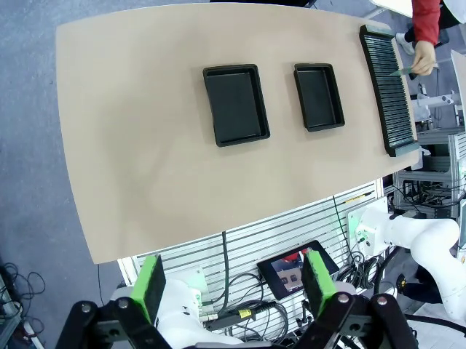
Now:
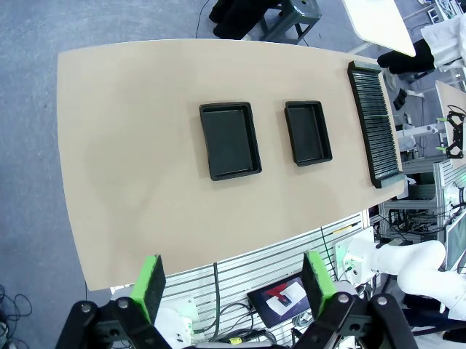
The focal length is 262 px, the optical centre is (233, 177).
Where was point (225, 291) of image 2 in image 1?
[234, 261]
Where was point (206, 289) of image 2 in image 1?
[215, 259]
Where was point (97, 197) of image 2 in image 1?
[100, 168]
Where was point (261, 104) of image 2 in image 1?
[268, 66]
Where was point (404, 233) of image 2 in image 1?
[418, 205]
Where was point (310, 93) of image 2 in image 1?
[320, 56]
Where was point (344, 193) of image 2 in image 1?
[356, 160]
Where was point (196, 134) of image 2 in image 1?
[201, 99]
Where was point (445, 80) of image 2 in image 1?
[461, 51]
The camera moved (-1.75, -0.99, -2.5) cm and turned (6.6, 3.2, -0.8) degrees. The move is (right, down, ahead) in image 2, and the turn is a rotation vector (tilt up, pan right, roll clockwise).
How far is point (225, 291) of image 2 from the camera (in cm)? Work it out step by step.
Same point in image 1: (234, 261)
Lens distortion: too large to triangulate
Depth by eye ~ 79.4 cm
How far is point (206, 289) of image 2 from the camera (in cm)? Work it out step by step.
Same point in image 1: (215, 259)
Lens distortion: too large to triangulate
Depth by eye ~ 76.5 cm
